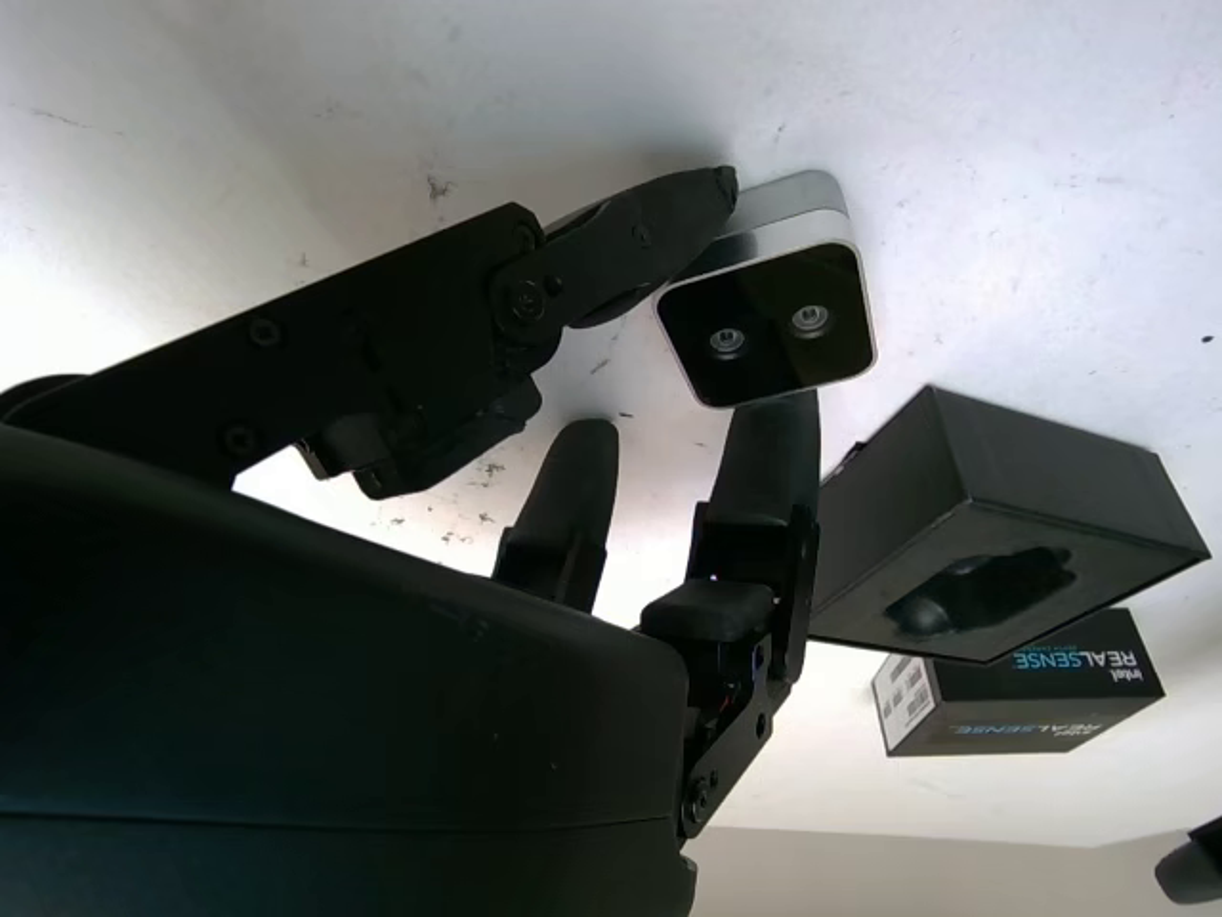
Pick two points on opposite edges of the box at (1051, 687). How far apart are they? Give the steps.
Physical size ≈ 12.3 cm
Endpoints: (880, 724), (1153, 666)
Size in pixels = √((1153 − 880)² + (724 − 666)²) = 279 px
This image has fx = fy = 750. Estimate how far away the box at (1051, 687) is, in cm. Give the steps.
Depth = focal length × physical size ÷ size in pixels = 750 × 12.3 ÷ 279 = 33.1 cm
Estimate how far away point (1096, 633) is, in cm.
32.3
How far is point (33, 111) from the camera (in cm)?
14.2
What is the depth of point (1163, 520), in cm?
20.8
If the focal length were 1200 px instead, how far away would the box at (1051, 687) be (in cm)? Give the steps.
Depth = focal length × physical size ÷ size in pixels = 1200 × 12.3 ÷ 279 = 52.9 cm
